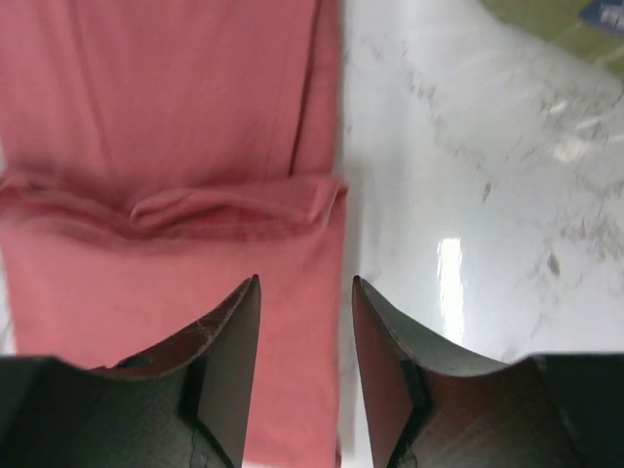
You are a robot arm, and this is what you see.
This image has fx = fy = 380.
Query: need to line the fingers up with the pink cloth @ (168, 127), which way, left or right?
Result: Confirmed: left.
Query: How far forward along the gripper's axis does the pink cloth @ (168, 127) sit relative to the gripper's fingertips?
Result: Roughly 0.129 m.
